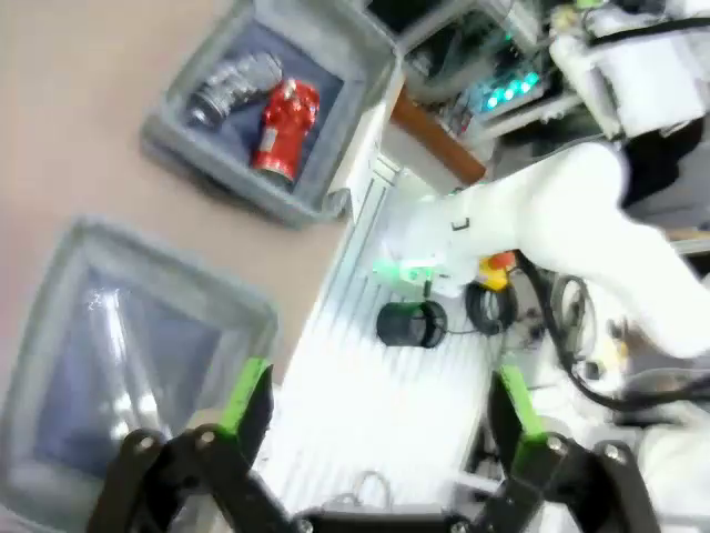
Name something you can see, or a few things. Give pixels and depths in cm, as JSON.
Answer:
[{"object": "CAN basket", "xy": [345, 123], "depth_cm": 51.7}]

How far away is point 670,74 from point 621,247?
120.2 centimetres

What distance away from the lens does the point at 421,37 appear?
1.429m

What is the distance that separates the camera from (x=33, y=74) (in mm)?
308

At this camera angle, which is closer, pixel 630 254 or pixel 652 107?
pixel 630 254

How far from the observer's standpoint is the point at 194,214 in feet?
1.362

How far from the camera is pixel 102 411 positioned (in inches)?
13.08

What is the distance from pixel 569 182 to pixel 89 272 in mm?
536

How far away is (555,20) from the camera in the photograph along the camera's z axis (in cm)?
128.3

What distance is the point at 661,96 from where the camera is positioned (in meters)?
1.048

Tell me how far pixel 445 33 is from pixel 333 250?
1657mm

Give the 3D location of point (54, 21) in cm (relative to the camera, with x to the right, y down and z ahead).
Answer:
(-36.3, -30.3, 31.6)

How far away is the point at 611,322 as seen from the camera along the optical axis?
1.060m

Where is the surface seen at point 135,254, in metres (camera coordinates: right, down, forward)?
(-0.210, -0.017, 0.347)

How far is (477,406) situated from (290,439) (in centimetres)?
45.9

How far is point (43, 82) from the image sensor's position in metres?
0.316

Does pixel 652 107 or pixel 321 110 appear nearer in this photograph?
pixel 321 110

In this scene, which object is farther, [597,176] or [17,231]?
[597,176]
